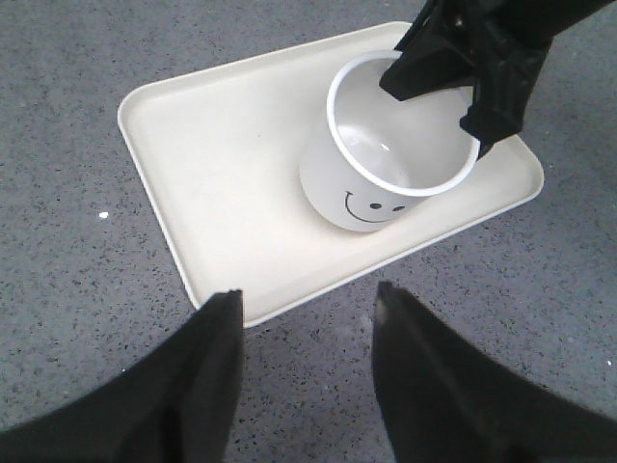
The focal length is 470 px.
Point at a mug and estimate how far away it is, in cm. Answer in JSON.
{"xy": [382, 153], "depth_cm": 35.9}
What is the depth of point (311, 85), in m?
0.424
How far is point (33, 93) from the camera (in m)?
0.384
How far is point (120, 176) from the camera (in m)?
0.356
